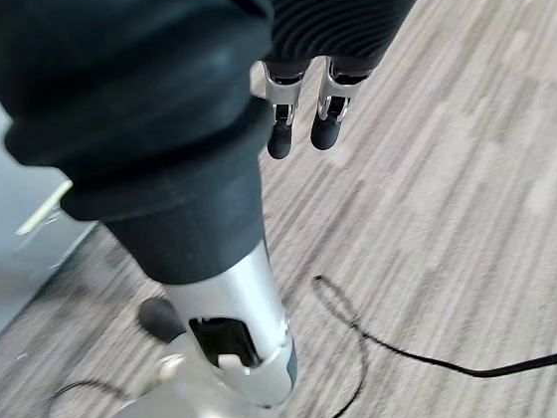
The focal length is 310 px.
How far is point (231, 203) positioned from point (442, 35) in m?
0.907

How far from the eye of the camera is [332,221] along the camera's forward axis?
0.582 m

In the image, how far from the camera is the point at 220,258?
0.233ft

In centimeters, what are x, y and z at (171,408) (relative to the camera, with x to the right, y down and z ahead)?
(-5.3, 9.9, 14.8)

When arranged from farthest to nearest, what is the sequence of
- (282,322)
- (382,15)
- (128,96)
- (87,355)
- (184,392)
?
1. (87,355)
2. (184,392)
3. (282,322)
4. (382,15)
5. (128,96)

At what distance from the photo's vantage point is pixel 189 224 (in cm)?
6.3

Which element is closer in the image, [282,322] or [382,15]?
[382,15]

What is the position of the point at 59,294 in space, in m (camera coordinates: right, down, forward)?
(-0.343, 0.133, 0.460)

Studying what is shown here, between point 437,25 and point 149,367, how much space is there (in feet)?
3.066

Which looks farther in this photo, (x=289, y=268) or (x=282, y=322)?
(x=289, y=268)

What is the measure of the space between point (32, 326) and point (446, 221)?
0.723 metres

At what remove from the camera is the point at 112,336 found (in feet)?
1.486

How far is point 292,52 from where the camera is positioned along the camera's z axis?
0.086 meters

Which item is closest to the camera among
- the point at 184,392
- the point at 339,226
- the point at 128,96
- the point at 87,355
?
the point at 128,96

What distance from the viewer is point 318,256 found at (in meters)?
0.555

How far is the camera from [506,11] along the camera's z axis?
83.5 centimetres

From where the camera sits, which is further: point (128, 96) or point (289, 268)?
point (289, 268)

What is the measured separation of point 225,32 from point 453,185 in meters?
0.692

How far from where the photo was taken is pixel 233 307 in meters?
0.080

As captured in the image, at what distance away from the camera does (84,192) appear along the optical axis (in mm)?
57

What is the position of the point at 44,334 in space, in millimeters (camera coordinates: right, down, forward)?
(-353, 190, 438)

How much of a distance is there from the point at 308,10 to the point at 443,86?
2.569ft

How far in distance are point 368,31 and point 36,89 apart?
75 mm
